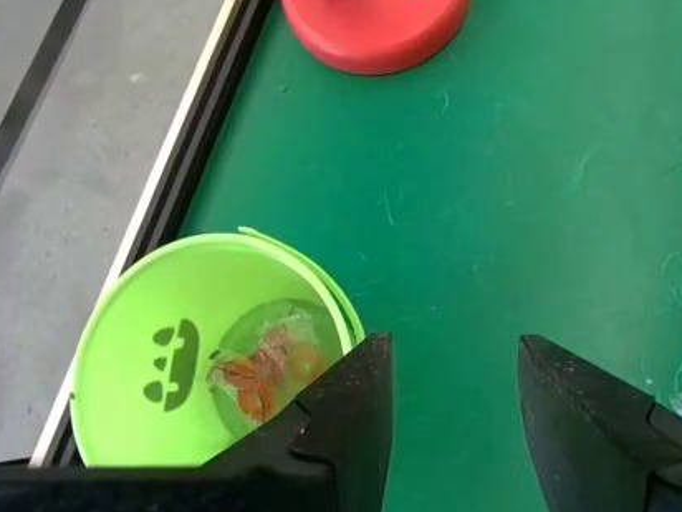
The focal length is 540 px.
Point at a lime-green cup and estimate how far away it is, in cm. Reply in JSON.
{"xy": [206, 358], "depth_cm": 36.5}
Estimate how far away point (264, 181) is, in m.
0.40
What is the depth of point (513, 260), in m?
0.37
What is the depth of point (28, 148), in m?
1.40
